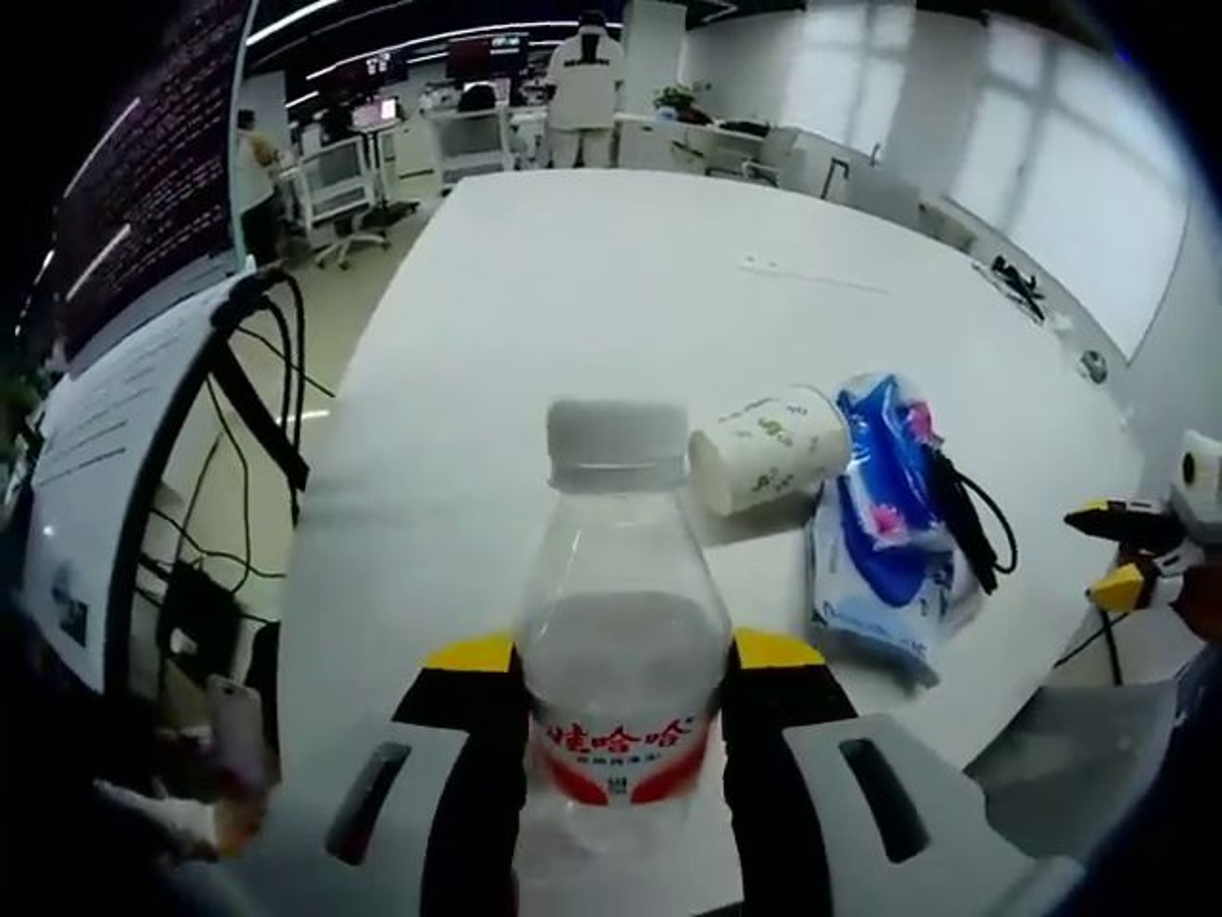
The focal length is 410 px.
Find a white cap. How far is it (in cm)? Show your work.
Position in the image: (608, 447)
Opposite edges: (617, 400), (617, 490)
Span in pixels = 490 - 400 = 90 px
True span ≈ 1.7 cm
Depth = focal length * true span / span in pixels = 410 * 1.7 / 90 = 7.7 cm
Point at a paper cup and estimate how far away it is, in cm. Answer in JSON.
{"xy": [783, 444], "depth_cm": 21.0}
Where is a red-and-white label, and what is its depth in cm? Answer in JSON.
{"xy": [613, 763], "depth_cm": 7.3}
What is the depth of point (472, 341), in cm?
33.7
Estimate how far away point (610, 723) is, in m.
0.072
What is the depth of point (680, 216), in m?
0.588
